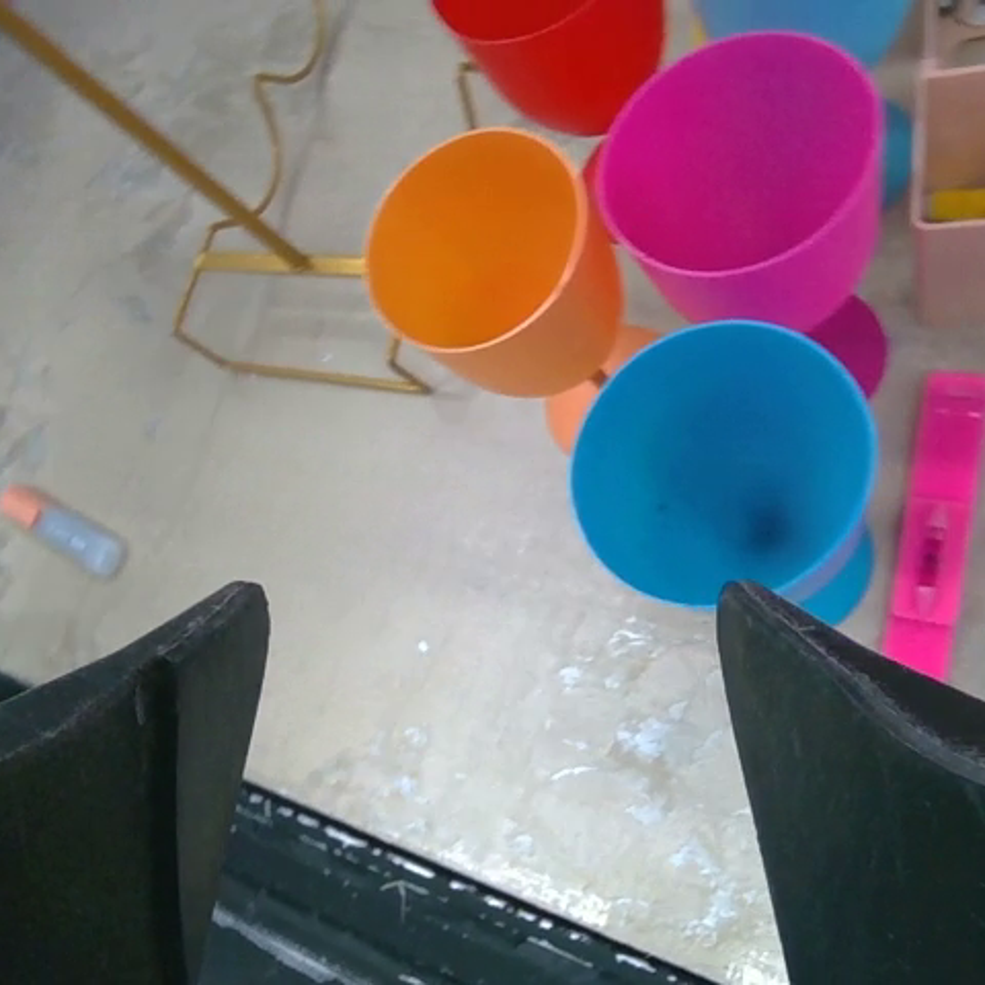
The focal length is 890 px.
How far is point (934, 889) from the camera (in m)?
0.078
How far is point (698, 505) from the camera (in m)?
0.332
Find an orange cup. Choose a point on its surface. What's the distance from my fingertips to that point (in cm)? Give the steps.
Where the fingertips would meet: at (491, 598), depth ≈ 15.0 cm
Orange cup: at (493, 282), depth ≈ 36.0 cm
Forward = object depth - fingertip depth = 36.0 - 15.0 = 21.0 cm
Right of the fingertips ≈ -0.1 cm
Down from the fingertips ≈ -10.6 cm
Total distance = √(forward² + right² + down²) = √(21.0² + (-0.1)² + (-10.6)²) = 23.5 cm
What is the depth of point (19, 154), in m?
0.711
